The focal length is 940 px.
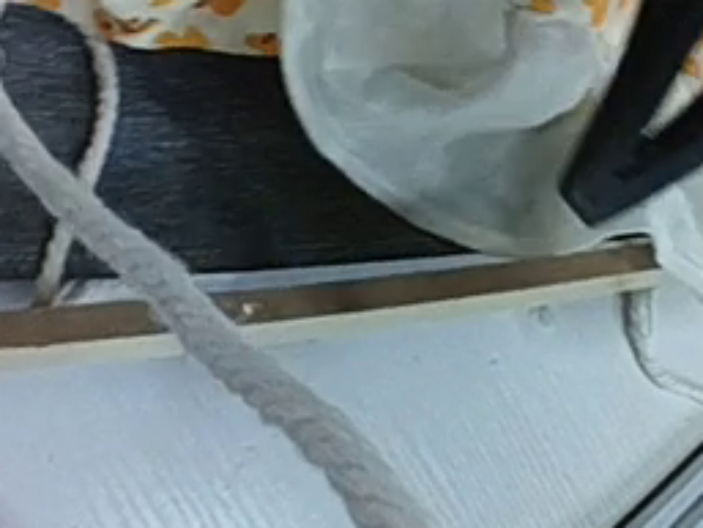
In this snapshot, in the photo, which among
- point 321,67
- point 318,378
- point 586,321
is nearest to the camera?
point 321,67

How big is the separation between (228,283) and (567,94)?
0.11m

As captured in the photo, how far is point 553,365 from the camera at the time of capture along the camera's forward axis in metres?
0.39

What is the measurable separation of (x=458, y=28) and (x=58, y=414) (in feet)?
0.59

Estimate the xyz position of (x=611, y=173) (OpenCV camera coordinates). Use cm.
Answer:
(5.8, -2.0, 20.4)

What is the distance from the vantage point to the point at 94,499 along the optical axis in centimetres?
30.0

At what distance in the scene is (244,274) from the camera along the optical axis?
0.27 meters

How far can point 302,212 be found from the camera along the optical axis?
0.920 feet

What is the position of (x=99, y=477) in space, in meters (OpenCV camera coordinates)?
(-0.084, 0.072, 0.302)

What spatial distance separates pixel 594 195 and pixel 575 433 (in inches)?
8.04

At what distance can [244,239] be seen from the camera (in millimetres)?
269

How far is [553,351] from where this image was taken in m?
0.39

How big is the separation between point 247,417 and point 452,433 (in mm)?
83

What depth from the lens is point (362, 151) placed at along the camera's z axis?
0.810 feet

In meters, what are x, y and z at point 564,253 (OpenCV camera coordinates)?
(0.065, -0.003, 0.283)

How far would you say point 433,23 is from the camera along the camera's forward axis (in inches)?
8.94

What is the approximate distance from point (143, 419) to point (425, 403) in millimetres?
109

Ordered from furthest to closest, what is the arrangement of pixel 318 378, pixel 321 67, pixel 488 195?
pixel 318 378
pixel 488 195
pixel 321 67

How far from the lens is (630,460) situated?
0.40 m

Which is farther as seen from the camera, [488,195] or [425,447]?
[425,447]

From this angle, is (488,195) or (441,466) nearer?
(488,195)

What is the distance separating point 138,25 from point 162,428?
0.14 metres
